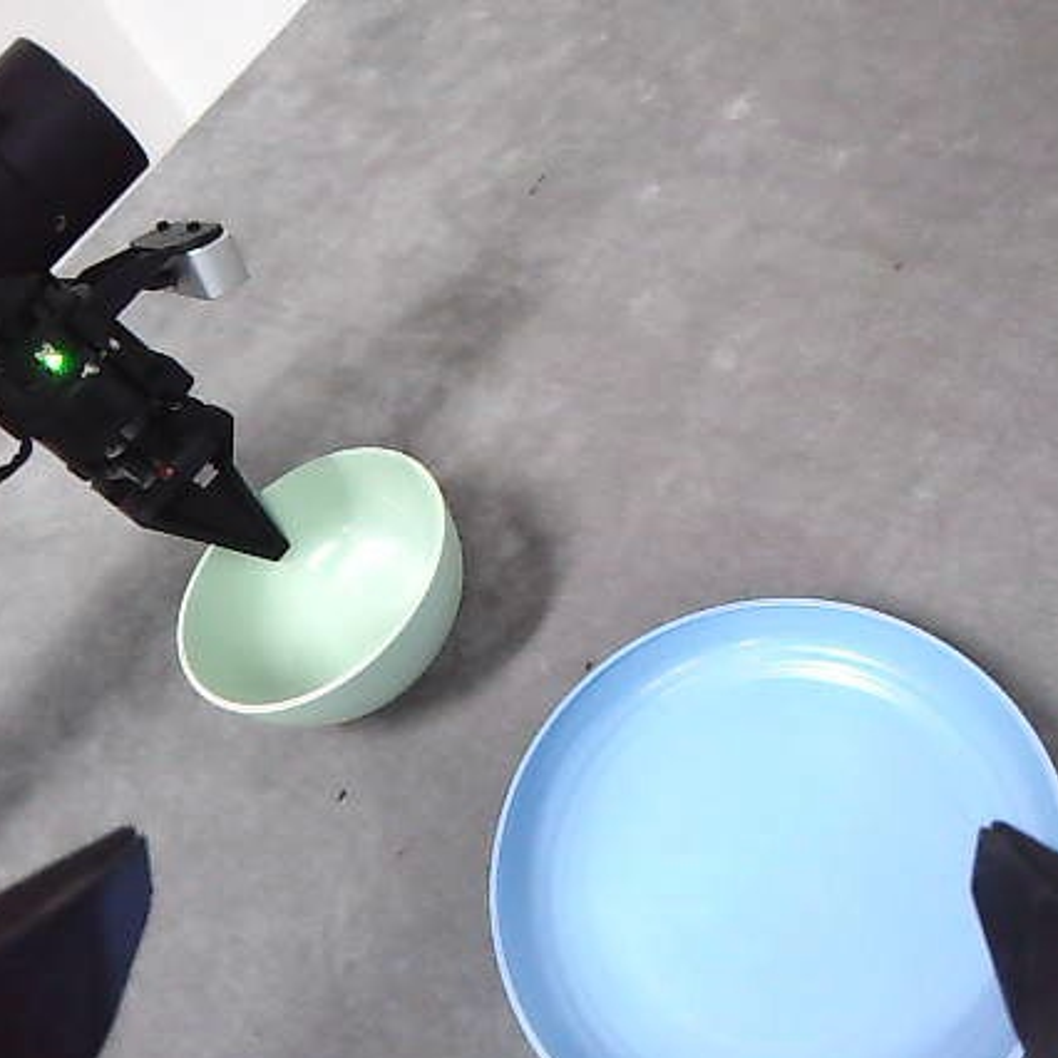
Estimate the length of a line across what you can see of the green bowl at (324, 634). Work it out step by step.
Actual size ≈ 13.0 cm
Edge pixels: (227, 707), (434, 482)
Apparent size = √((434 - 227)² + (707 - 482)²) = 306 px
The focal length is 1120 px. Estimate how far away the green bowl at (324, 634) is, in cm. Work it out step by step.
Depth = focal length · actual size / apparent size = 1120 · 13.0 / 306 = 47.6 cm
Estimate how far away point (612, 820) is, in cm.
42.6
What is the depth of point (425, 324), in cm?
62.6
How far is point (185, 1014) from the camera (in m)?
0.457
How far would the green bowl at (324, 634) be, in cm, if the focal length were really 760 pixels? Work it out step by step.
Depth = focal length · actual size / apparent size = 760 · 13.0 / 306 = 32.3 cm
